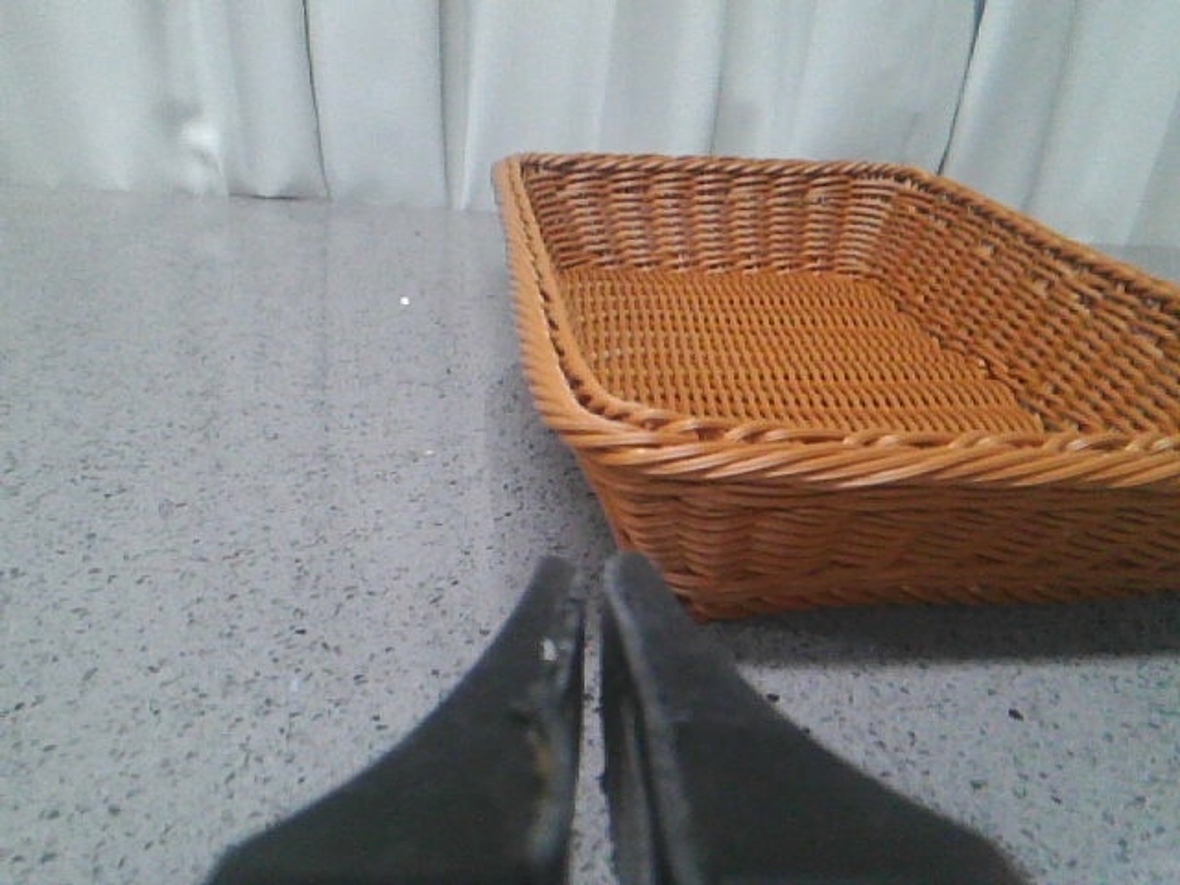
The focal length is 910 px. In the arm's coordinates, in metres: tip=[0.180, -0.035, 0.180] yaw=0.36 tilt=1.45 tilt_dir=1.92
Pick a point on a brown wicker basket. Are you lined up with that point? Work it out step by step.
Brown wicker basket: pixel (834, 382)
Going straight down, the gripper lands: below the image
Error right in the image ≈ 0.110 m
Error up in the image ≈ 0.246 m
Image right, in the arm's axes = (cos(yaw), sin(yaw)) = (cos(0.36), sin(0.36)) = (0.936, 0.352)
Image up, in the arm's axes = (-sin(yaw), cos(yaw)) = (-0.352, 0.936)
Move = error right × image right + error up × image up = 0.110 × (0.936, 0.352) + 0.246 × (-0.352, 0.936) = (0.016, 0.269) m
Goal = tip + move = (0.180, -0.035) + (0.016, 0.269) = (0.196, 0.234) m
Length of the move = √(0.016² + 0.269²) = 0.269 m
Lined up (within 0.02 m)? 0.269 ≥ 0.02, so no
